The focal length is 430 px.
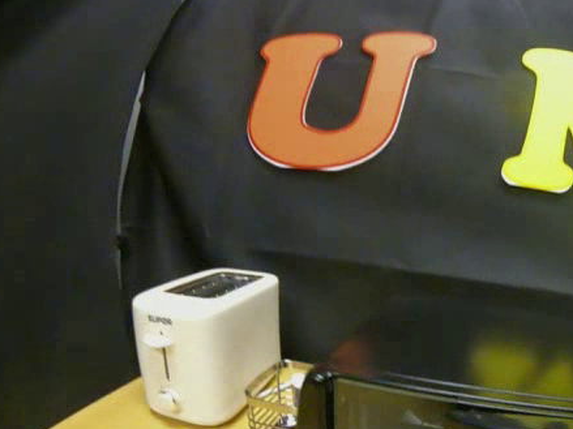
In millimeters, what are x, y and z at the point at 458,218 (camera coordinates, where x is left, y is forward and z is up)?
(-239, 550, -3)

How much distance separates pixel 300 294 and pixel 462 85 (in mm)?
441

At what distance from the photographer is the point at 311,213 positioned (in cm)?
65.6

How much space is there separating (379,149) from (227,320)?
14.06 inches

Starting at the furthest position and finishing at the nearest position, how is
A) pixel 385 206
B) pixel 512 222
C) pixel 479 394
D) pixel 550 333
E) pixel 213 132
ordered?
pixel 213 132 → pixel 385 206 → pixel 512 222 → pixel 550 333 → pixel 479 394

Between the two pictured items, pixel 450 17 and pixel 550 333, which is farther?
pixel 450 17

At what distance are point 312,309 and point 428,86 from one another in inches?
16.92

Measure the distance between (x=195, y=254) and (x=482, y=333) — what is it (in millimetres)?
605

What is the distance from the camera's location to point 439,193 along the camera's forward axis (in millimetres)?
569

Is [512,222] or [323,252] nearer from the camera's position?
[512,222]

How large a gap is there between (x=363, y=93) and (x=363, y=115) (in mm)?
46

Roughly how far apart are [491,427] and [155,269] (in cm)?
76.9

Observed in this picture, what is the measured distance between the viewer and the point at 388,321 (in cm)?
28.4

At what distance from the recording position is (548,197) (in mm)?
496

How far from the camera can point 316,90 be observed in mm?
687

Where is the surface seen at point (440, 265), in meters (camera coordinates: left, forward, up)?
(-0.216, 0.553, -0.080)

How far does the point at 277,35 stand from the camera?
73.8cm

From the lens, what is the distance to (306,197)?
66.3 cm

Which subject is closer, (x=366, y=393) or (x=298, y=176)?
(x=366, y=393)

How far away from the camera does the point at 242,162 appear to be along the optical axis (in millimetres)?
724

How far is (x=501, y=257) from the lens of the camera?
0.513 metres

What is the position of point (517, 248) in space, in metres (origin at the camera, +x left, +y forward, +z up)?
(-0.313, 0.505, -0.046)

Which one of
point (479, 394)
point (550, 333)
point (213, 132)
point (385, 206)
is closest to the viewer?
point (479, 394)
